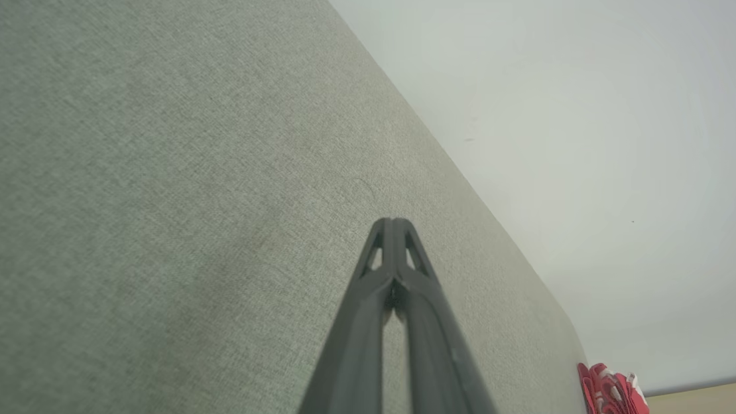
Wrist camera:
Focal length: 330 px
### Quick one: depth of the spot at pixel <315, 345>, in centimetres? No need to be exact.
Close to 16 cm.

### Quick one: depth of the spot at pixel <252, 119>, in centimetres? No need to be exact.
Close to 19 cm.

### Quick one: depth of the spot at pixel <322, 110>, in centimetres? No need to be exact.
Close to 25 cm.

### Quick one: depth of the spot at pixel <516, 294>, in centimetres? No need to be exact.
Close to 39 cm.

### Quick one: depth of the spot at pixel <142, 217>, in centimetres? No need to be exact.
Close to 13 cm.

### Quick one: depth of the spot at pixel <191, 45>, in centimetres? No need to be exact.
Close to 18 cm.

